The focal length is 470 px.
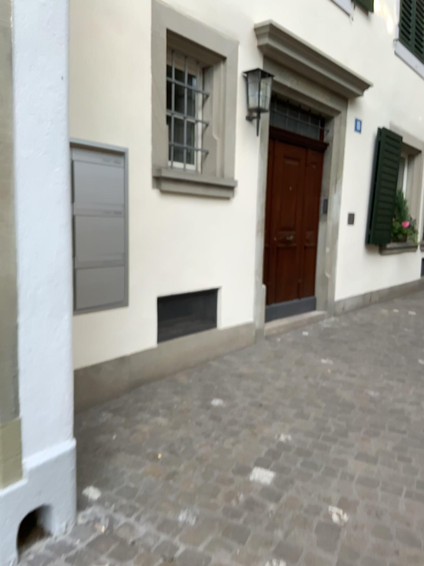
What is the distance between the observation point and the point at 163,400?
10.4ft

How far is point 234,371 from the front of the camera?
385 centimetres

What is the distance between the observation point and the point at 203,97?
3762 mm

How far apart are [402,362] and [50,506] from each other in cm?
357

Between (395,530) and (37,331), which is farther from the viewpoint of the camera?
(395,530)

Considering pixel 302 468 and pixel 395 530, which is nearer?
pixel 395 530

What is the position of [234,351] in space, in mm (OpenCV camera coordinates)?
(208, 676, 4289)

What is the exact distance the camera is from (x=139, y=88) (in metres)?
3.07

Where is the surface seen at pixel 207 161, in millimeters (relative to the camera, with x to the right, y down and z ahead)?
(-28, -937, 3854)

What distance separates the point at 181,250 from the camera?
3.58 m

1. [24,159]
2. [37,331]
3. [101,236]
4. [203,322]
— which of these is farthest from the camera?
[203,322]

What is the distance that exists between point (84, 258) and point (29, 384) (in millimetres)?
1287

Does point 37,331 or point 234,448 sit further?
point 234,448

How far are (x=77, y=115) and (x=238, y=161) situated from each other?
1708 millimetres

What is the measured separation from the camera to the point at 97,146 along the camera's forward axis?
284 cm

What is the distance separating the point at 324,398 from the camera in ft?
11.3

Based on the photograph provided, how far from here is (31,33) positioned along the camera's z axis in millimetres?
1562

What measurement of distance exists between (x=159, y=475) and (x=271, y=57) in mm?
3577

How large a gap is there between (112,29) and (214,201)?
4.74 feet

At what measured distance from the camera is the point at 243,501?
2143mm

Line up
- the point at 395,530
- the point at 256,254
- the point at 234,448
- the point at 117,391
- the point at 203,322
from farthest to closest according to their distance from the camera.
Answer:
the point at 256,254 → the point at 203,322 → the point at 117,391 → the point at 234,448 → the point at 395,530

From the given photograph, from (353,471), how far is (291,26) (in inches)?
155

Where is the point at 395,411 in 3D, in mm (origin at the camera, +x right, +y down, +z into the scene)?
(1269, 925, 3266)
